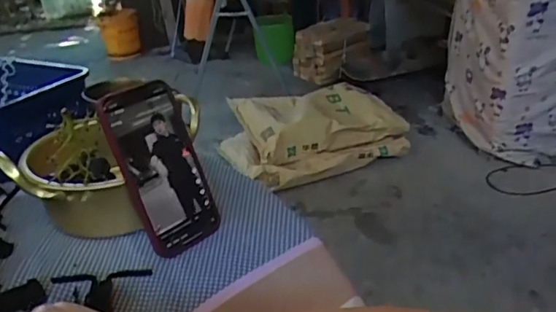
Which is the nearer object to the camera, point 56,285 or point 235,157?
point 56,285

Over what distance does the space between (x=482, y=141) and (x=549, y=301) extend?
101.0 centimetres

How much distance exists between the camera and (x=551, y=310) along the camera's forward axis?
5.376ft

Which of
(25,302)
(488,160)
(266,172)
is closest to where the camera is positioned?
(25,302)

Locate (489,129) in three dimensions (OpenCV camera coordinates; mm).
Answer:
(981, -124, 2416)

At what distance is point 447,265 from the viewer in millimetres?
1639

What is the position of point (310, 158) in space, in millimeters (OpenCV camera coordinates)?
(143, 11, 2291)

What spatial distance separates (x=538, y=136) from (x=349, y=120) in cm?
86.7

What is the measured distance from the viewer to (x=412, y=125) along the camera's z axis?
257.4 centimetres

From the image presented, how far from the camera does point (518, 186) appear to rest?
2.141m

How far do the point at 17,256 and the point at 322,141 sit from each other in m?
1.828

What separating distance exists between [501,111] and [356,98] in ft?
2.141

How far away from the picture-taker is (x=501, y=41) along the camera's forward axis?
7.153 feet

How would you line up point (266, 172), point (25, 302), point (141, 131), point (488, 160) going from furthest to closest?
point (488, 160) → point (266, 172) → point (141, 131) → point (25, 302)

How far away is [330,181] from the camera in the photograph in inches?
86.58

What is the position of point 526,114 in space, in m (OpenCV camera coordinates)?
(1.091, -0.181, 2.287)

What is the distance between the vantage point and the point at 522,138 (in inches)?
91.66

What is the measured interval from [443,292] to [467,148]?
3.361ft

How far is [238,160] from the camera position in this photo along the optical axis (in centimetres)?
232.9

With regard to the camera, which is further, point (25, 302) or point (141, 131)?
point (141, 131)

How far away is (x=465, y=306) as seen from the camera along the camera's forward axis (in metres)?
1.637

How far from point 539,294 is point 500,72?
0.965m
